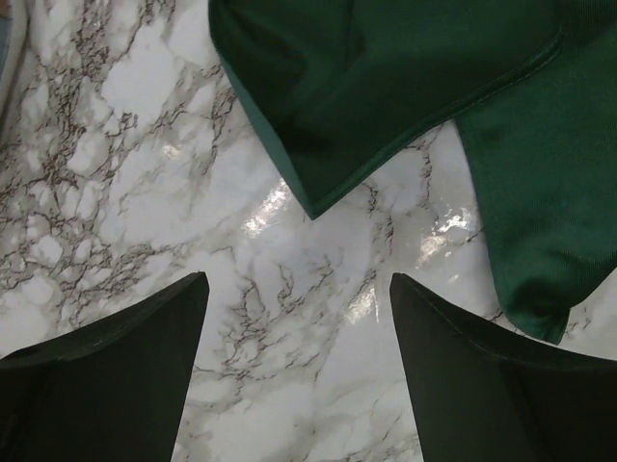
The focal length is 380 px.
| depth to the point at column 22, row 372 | 6 centimeters |
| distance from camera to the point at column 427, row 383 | 10 centimeters |
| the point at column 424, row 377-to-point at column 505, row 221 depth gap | 10 centimeters |
